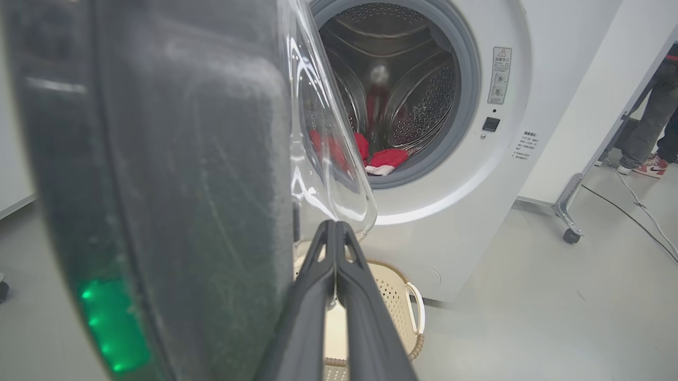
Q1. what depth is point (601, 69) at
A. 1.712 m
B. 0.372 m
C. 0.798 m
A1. C

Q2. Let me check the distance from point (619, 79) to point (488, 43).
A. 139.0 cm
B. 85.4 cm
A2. B

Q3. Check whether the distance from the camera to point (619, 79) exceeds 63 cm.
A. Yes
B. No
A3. A

